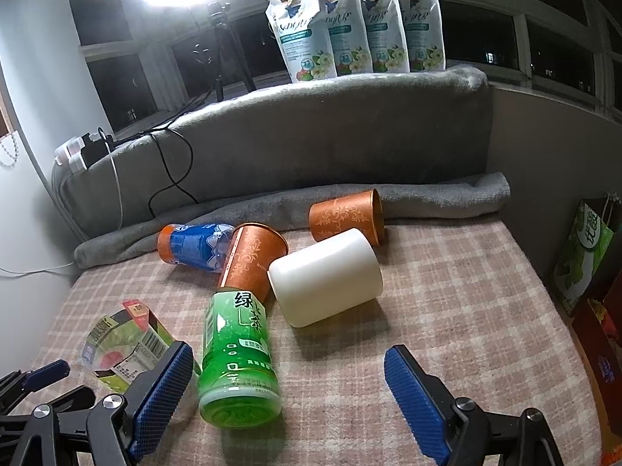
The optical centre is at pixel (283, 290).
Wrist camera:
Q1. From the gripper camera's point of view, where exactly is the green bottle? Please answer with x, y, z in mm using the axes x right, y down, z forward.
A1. (-32, 81, 173)

